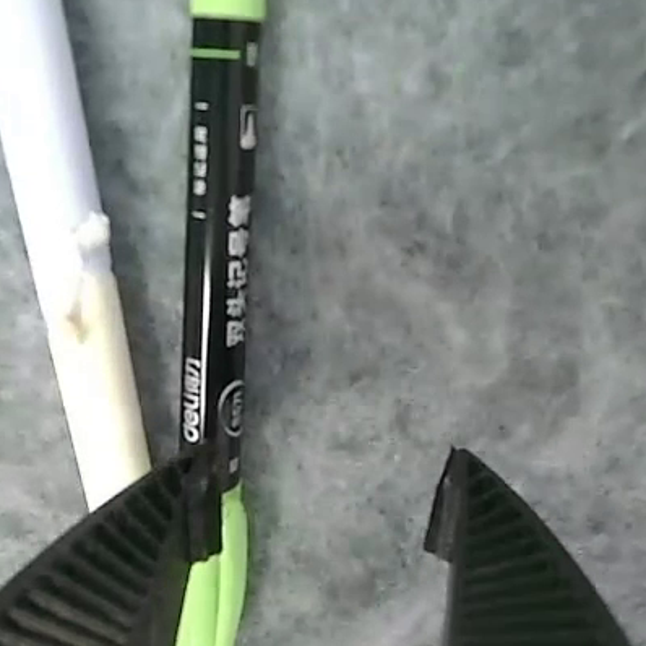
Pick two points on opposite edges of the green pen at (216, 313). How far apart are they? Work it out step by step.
Physical span ≈ 1.0 cm
Opposite edges: (183, 313), (245, 314)
Span in the image = √((245 − 183)² + (314 − 313)²) = 62 px
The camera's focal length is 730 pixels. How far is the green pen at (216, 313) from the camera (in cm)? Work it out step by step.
Depth = focal length × physical span ÷ span in the image = 730 × 1.0 ÷ 62 = 11.8 cm
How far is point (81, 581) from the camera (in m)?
0.092
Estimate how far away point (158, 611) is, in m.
0.094
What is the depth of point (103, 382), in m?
0.125
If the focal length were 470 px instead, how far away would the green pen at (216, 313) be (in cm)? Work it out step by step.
Depth = focal length × physical span ÷ span in the image = 470 × 1.0 ÷ 62 = 7.6 cm
